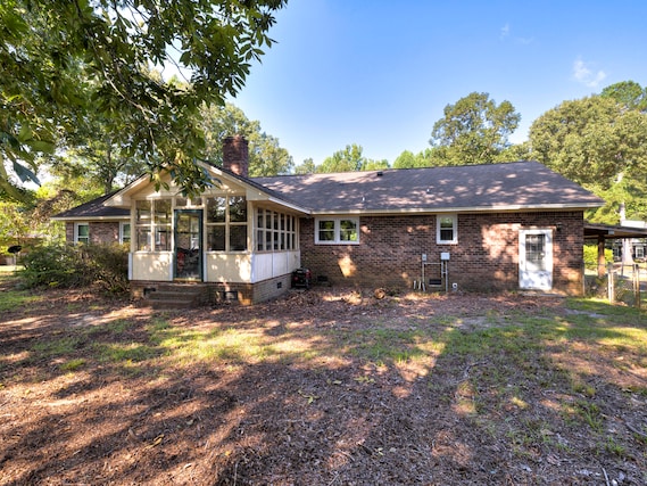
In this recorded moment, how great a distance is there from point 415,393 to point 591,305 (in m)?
7.85

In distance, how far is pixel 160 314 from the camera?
7.80 m

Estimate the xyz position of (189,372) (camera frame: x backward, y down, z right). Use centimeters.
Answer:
(-424, 174, -180)

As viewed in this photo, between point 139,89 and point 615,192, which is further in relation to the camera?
point 615,192

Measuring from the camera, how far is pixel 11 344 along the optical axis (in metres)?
5.44

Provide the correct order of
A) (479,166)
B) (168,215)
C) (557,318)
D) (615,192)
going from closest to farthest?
(557,318)
(168,215)
(479,166)
(615,192)

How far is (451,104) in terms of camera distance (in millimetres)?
34034

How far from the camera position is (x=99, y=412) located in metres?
3.22

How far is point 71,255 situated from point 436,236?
526 inches

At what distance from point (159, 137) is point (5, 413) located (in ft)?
10.6

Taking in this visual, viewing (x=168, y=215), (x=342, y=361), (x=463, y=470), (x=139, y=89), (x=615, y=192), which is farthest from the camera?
(x=615, y=192)

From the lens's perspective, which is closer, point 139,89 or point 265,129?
point 139,89

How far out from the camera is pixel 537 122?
34.0 m

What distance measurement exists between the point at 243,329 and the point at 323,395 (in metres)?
3.33

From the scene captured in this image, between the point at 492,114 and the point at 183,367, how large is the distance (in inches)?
1461

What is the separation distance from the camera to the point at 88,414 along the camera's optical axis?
3.18m

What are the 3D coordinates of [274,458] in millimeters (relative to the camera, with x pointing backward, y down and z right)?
(-2521, 1713, -392)

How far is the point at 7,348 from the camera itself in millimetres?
5198

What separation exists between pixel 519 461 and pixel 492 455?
7.3 inches

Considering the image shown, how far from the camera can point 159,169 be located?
3.56m

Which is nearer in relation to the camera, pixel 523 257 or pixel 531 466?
pixel 531 466

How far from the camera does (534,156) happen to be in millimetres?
31756

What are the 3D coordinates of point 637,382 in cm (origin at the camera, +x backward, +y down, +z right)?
(-391, 172, 387)
